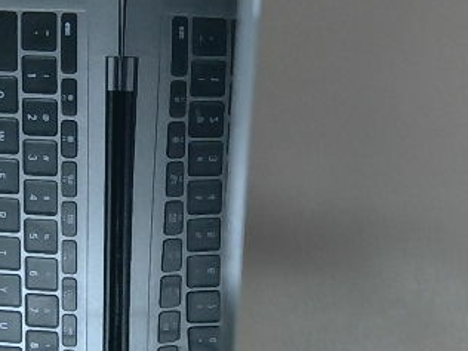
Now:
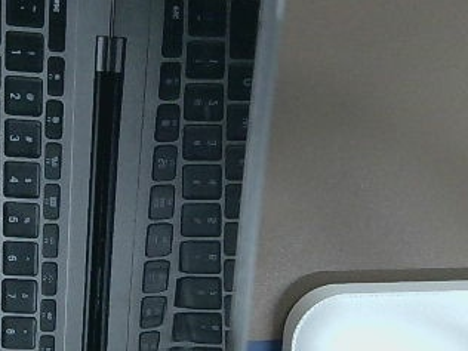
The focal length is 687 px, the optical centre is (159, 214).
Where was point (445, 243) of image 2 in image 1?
out of view
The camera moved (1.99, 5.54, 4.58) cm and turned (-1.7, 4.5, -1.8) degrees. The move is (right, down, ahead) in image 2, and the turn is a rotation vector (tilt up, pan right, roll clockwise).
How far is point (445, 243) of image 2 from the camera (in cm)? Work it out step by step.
In image 1: out of view, so can't triangulate
Depth by eye ≈ 37.6 cm
